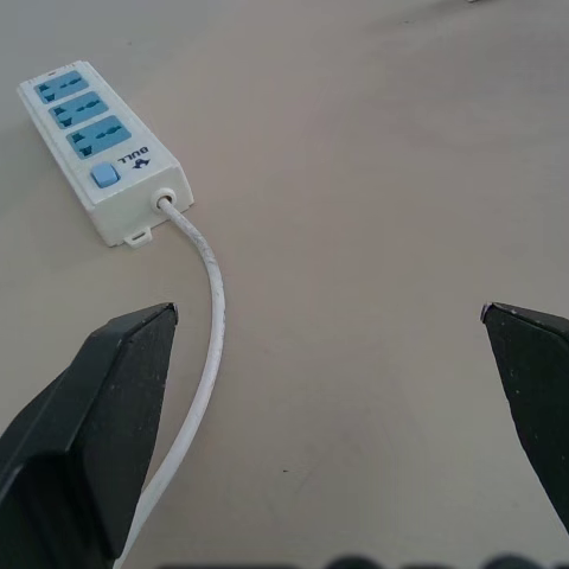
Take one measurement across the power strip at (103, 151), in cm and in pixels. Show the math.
Physical size ≈ 5.2 cm
Opposite edges: (64, 175), (144, 127)
Size in pixels = √((144 - 64)² + (175 - 127)²) = 93 px
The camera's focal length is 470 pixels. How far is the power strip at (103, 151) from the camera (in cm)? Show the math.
Depth = focal length × physical size / size in pixels = 470 × 5.2 / 93 = 26.3 cm
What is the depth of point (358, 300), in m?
0.219
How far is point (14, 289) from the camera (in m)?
0.250
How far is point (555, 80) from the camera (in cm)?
31.2
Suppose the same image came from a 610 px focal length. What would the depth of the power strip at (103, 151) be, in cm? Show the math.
Depth = focal length × physical size / size in pixels = 610 × 5.2 / 93 = 34.1 cm
